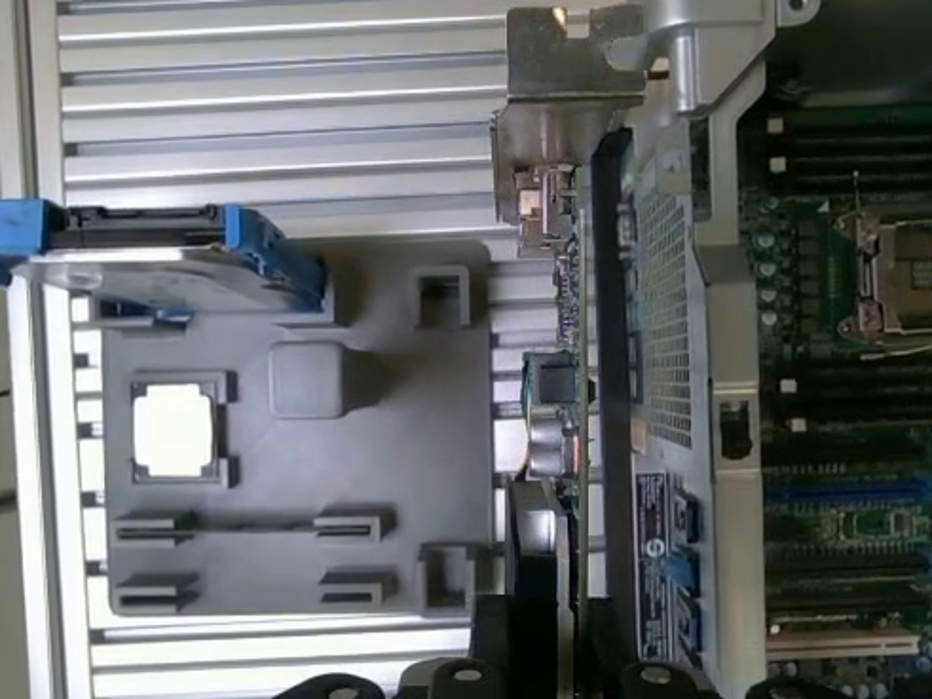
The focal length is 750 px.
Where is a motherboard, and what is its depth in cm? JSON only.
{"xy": [923, 238], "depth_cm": 39.8}
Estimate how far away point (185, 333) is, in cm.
41.3
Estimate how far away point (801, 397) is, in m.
0.40
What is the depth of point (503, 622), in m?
0.14
